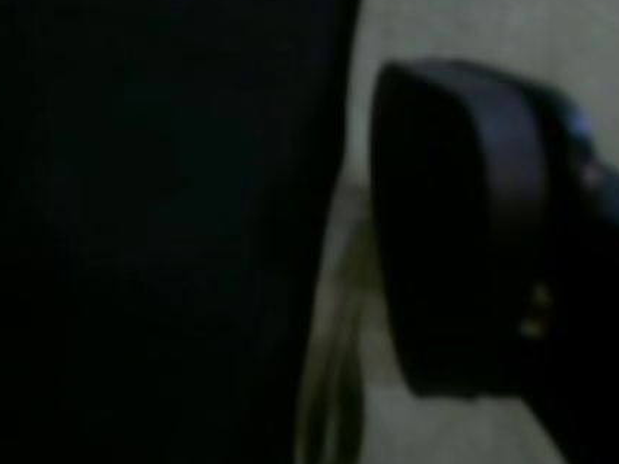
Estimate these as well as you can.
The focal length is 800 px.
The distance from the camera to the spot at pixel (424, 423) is 0.23 meters.
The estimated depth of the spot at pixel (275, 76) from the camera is 0.23 meters.
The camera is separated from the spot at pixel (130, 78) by 0.22 meters.
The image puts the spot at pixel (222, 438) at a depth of 0.22 meters.
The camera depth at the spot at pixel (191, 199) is 0.22 meters.
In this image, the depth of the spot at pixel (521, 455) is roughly 0.24 meters.
